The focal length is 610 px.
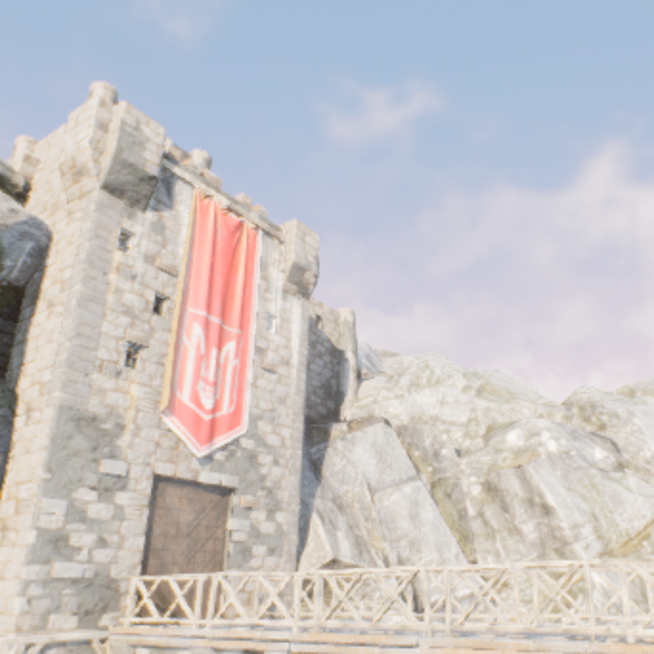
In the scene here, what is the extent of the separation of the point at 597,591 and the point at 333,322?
17307 mm

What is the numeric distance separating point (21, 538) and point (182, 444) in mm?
4843

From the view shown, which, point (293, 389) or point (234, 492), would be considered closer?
point (234, 492)

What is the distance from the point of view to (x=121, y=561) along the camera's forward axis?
16580mm

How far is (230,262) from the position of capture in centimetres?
2210

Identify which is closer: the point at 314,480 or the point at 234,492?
the point at 234,492

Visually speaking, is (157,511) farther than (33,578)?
Yes

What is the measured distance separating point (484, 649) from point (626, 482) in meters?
19.9

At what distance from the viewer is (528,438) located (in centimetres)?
2896

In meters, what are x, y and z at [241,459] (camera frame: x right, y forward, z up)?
(-2.68, 20.54, -4.47)

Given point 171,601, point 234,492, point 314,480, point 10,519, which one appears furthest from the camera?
point 314,480

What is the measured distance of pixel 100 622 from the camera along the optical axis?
51.7 feet

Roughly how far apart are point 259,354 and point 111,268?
19.3 ft

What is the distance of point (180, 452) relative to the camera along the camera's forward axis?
18834 millimetres

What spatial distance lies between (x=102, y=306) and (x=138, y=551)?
22.2ft

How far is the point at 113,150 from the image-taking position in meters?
19.2

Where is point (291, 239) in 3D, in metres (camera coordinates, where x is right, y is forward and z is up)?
(-1.22, 24.77, 3.31)

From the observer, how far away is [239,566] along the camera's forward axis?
1939 cm

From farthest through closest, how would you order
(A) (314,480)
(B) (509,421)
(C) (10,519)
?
1. (B) (509,421)
2. (A) (314,480)
3. (C) (10,519)

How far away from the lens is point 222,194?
22917 mm

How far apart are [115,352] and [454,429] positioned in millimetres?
18103

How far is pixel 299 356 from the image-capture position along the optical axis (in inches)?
942

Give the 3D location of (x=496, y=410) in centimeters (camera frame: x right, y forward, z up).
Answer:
(905, 3126, -449)
